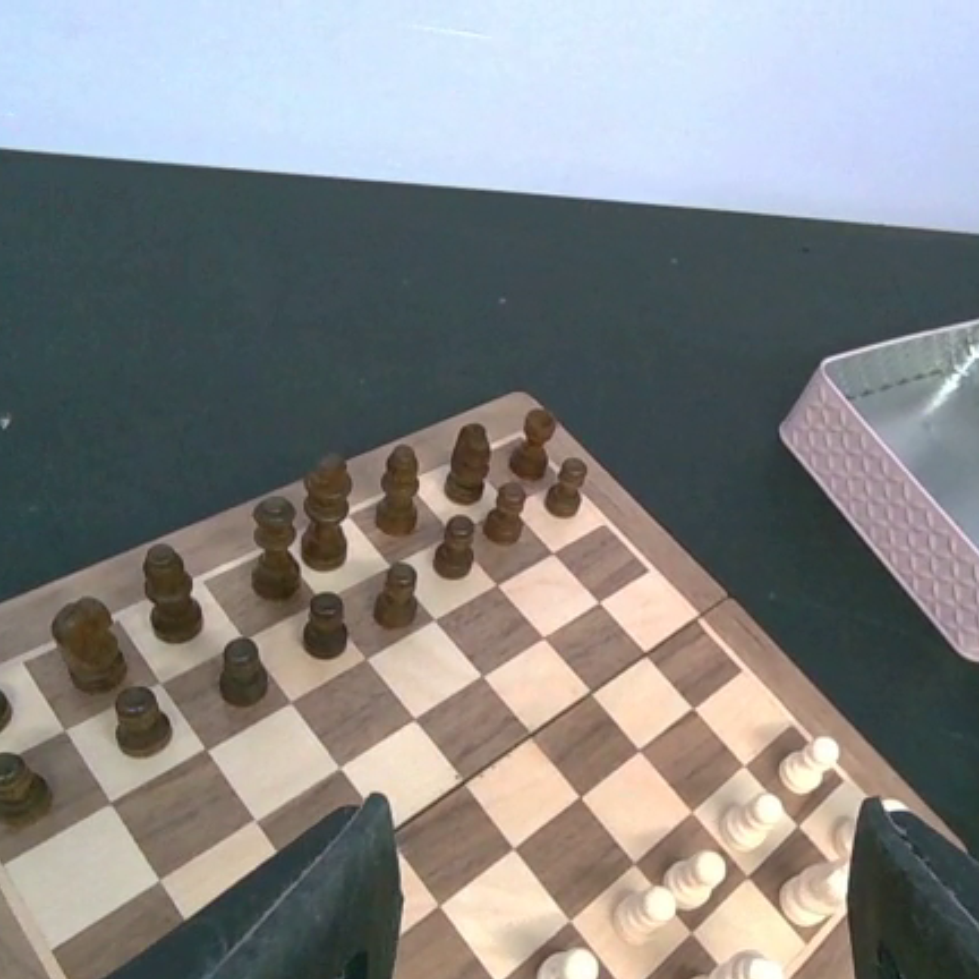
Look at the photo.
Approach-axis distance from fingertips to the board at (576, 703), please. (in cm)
20.9 centimetres
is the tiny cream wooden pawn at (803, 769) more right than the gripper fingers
Yep
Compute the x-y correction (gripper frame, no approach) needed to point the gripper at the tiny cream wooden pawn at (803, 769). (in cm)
6.5 centimetres to the right, 14.8 centimetres down
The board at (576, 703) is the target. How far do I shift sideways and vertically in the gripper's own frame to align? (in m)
0.021 metres to the left, 0.129 metres down
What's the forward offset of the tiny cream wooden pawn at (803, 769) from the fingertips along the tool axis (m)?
0.195 metres
